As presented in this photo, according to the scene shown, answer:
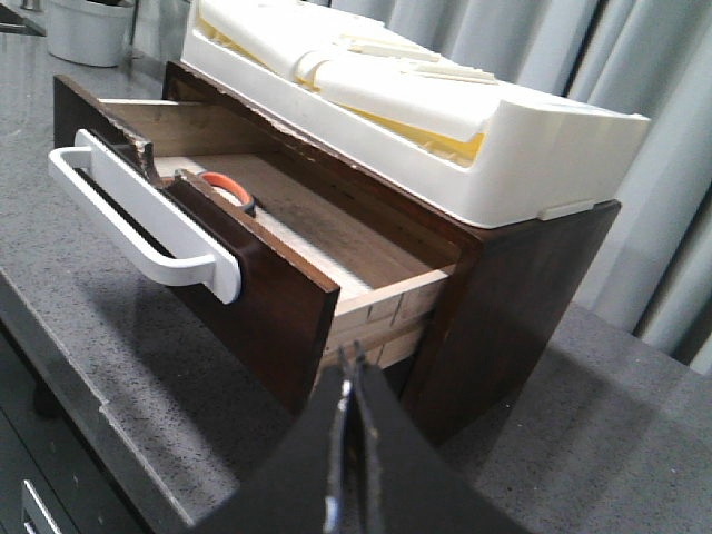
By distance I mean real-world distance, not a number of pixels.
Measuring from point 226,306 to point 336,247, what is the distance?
138 mm

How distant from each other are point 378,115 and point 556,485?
1.086 ft

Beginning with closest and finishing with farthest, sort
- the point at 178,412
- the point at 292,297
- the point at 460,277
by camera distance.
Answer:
1. the point at 292,297
2. the point at 460,277
3. the point at 178,412

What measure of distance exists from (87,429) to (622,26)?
733 millimetres

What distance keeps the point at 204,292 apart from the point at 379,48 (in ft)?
0.834

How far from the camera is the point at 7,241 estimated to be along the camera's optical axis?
53.5cm

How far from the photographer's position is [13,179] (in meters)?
0.645

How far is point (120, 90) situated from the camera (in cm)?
106.0

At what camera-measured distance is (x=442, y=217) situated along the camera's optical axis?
1.048 ft

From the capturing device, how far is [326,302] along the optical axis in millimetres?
250

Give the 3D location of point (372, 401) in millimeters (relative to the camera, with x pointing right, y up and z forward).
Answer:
(2, -24, 90)

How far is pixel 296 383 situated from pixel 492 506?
0.717 ft

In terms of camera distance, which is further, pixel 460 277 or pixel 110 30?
pixel 110 30

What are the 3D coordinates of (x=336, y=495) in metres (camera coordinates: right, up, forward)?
(-0.003, -0.029, 0.065)

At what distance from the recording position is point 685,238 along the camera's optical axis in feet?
2.324

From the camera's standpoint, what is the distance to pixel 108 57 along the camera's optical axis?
3.777 feet

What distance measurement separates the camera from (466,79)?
0.453 m

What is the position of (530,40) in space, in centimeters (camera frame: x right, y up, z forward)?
(24.6, 31.1, 79.6)

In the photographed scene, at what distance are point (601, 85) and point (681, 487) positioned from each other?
473 millimetres

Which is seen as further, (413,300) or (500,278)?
(500,278)

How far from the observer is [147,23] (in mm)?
1329

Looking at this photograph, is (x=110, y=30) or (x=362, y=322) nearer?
(x=362, y=322)

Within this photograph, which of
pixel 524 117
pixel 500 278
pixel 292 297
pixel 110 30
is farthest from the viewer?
pixel 110 30
